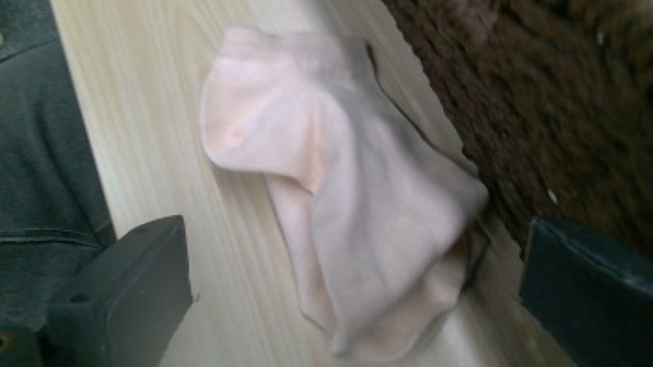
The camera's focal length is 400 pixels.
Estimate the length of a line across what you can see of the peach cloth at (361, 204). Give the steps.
Physical size ≈ 16.0 cm
Edges: (235, 28), (442, 317)
Apparent size = √((442 − 235)² + (317 − 28)²) = 355 px
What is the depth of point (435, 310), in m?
0.164
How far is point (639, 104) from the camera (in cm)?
7.8
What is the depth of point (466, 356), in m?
0.165
